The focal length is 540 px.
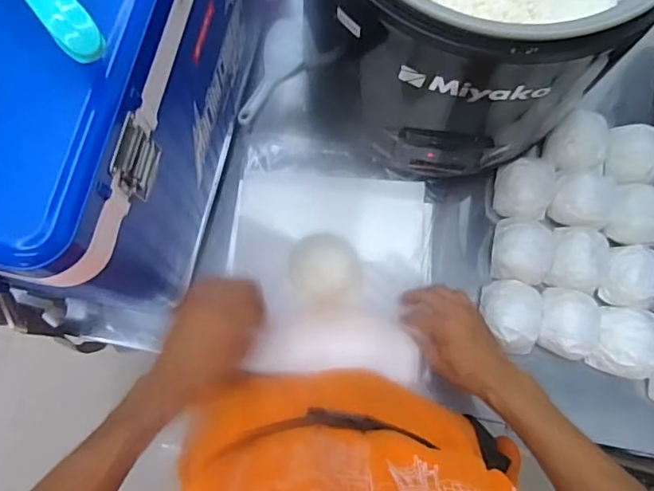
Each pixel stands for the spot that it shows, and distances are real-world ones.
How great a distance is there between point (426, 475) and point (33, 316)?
0.49 metres

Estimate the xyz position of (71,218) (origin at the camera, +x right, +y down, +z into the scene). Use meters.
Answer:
(-0.169, -0.018, 0.352)

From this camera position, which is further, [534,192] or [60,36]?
[534,192]

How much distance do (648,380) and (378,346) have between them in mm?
362

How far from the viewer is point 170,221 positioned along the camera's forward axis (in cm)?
52.7

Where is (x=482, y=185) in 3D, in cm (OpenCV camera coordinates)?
(21.5, -8.3, 75.1)

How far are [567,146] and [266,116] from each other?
0.41m

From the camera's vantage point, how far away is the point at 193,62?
0.48 m

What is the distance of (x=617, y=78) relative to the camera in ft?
2.97

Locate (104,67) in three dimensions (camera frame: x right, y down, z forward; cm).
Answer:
(-15.0, -12.0, 35.9)

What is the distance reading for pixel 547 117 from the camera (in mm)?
675

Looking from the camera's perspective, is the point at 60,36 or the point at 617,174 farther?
the point at 617,174

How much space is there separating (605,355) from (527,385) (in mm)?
200

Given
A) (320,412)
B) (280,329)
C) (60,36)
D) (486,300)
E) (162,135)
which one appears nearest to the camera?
(60,36)

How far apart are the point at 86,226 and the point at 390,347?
0.39 metres

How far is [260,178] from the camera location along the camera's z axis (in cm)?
73.4

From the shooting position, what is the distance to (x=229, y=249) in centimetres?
70.1

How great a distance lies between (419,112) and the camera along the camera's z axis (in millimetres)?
630

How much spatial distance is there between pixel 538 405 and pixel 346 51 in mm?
428

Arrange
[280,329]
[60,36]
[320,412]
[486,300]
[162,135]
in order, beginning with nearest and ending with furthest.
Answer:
[60,36] < [162,135] < [320,412] < [280,329] < [486,300]

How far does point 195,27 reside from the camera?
1.523 ft

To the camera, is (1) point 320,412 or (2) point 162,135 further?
(1) point 320,412

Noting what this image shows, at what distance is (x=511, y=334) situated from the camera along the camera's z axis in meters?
0.66
